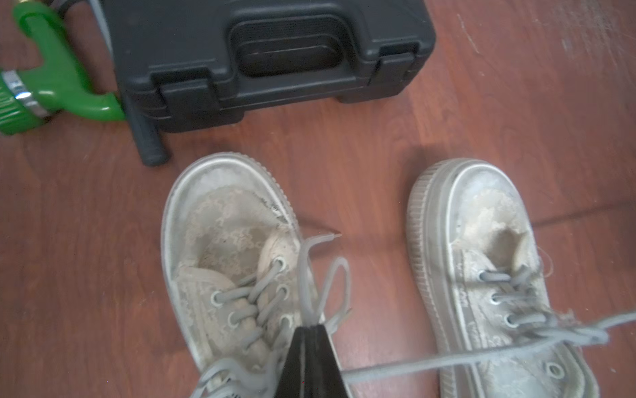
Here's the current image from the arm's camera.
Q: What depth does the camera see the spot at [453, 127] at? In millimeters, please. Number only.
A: 250
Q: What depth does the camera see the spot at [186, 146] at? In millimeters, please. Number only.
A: 195
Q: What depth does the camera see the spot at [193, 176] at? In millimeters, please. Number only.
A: 143
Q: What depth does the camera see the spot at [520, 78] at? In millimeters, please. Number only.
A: 281
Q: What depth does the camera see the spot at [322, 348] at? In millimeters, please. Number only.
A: 78
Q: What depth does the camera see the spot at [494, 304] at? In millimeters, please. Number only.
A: 165
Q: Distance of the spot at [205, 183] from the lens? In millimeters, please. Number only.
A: 143
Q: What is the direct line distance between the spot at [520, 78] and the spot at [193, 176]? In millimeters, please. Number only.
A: 369
